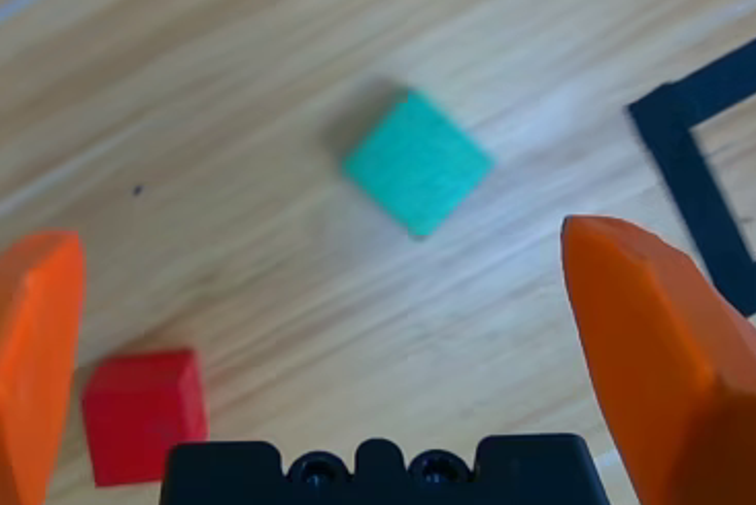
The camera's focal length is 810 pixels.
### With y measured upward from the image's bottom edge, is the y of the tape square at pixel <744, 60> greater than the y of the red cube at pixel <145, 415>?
yes

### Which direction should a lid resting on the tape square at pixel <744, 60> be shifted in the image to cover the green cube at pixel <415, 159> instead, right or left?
left

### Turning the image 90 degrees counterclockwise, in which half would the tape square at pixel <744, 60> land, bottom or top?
top

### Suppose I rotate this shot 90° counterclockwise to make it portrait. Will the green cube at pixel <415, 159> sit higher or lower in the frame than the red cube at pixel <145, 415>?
higher

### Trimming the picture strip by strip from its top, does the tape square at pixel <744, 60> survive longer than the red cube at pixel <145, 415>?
no

